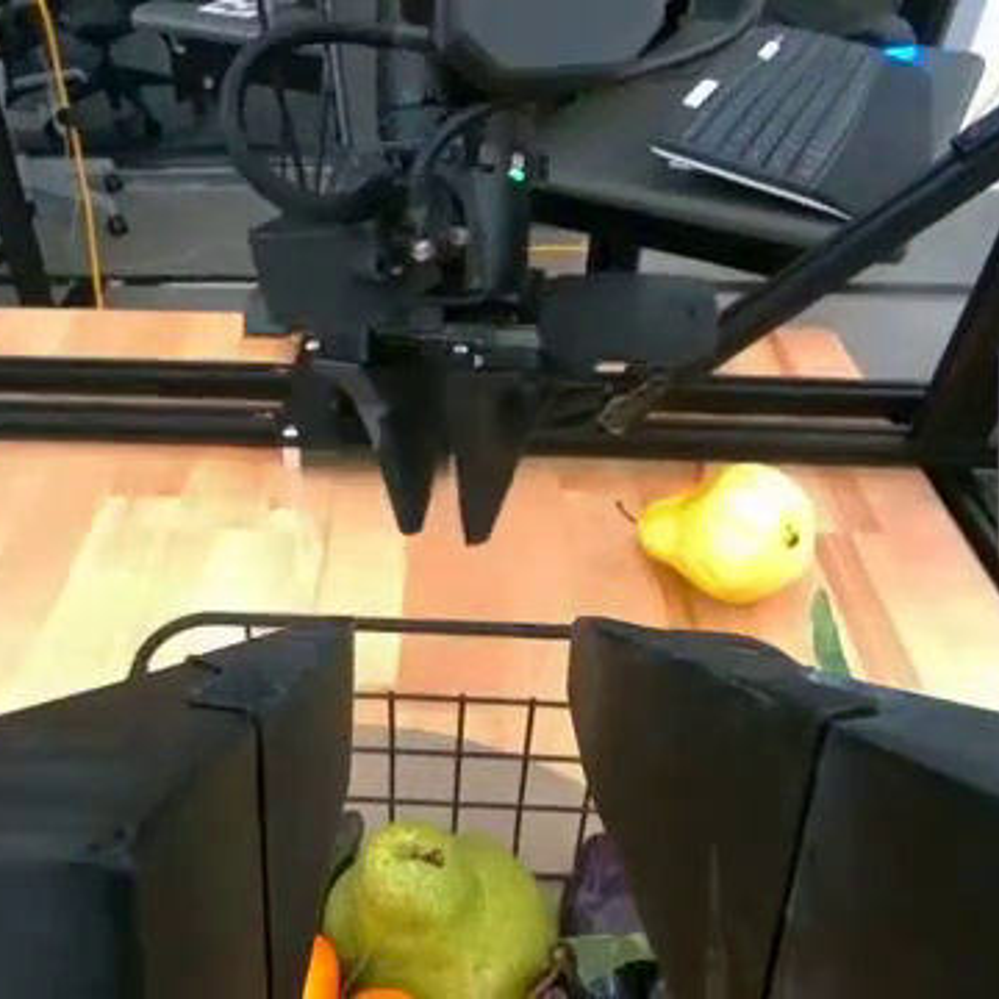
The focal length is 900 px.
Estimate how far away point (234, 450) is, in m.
0.59
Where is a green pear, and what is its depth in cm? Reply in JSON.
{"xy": [439, 917], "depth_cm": 27.5}
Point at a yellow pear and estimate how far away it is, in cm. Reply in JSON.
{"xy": [728, 531], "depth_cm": 46.1}
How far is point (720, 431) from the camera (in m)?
0.58
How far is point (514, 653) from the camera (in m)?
0.46
